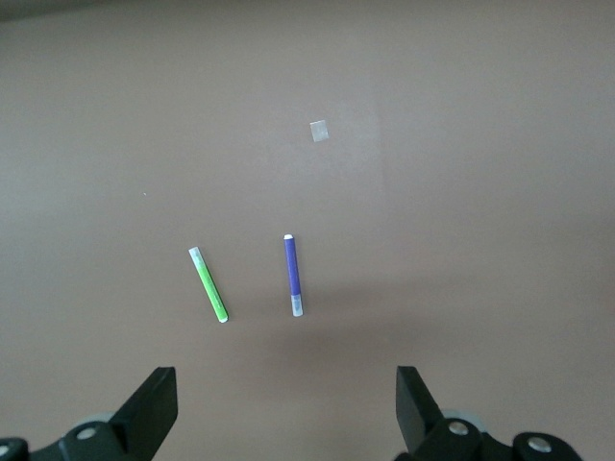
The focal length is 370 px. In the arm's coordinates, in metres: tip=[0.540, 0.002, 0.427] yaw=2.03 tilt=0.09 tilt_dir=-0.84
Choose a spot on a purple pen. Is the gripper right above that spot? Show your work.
Purple pen: at (291, 275)
Going straight down, the gripper lands at: (328, 242)
Gap right in the image ≈ -0.061 m
Gap up in the image ≈ -0.051 m
Image right, in the arm's axes = (cos(yaw), sin(yaw)) = (cos(2.03), sin(2.03)) = (-0.443, 0.896)
Image up, in the arm's axes = (-sin(yaw), cos(yaw)) = (-0.896, -0.443)
Move = gap right × image right + gap up × image up = -0.061 × (-0.443, 0.896) + (-0.051) × (-0.896, -0.443) = (0.073, -0.032) m
Target = tip + move = (0.540, 0.002) + (0.073, -0.032) = (0.613, -0.030) m
Distance to move = √(0.073² + (-0.032)²) = 0.080 m
Lined up (within 0.02 m)? 0.080 ≥ 0.02, so no
